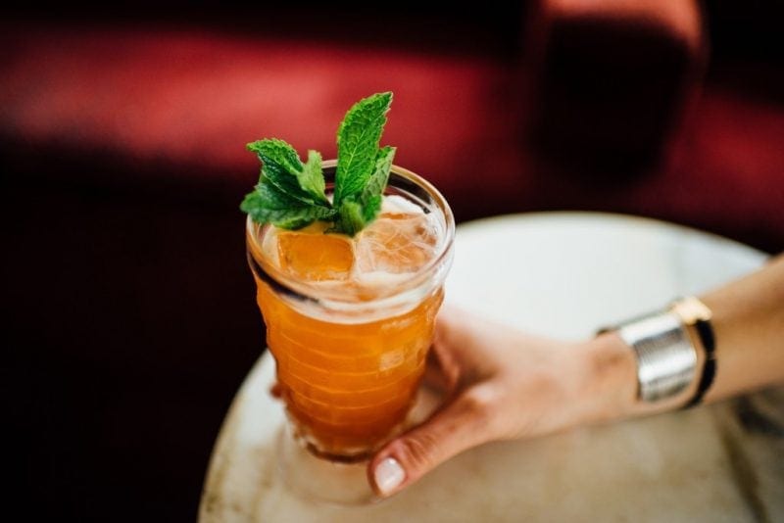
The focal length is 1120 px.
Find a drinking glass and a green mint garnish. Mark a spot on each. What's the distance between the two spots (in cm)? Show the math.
Drinking glass: at (352, 334), depth ≈ 46.2 cm
Green mint garnish: at (305, 180), depth ≈ 45.1 cm
Difference across the image ≈ 6.6 cm
Depth difference = 46.2 − 45.1 = 1.1 cm
Straight-line distance = √(difference across the image² + depth difference²) = √(6.6² + 1.1²) = 6.7 cm
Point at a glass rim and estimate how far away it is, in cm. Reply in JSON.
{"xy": [349, 299], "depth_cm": 44.2}
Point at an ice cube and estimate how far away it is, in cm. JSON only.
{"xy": [397, 241], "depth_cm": 47.9}
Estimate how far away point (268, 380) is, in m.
0.557
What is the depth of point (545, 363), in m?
0.522
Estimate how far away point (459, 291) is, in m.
0.593
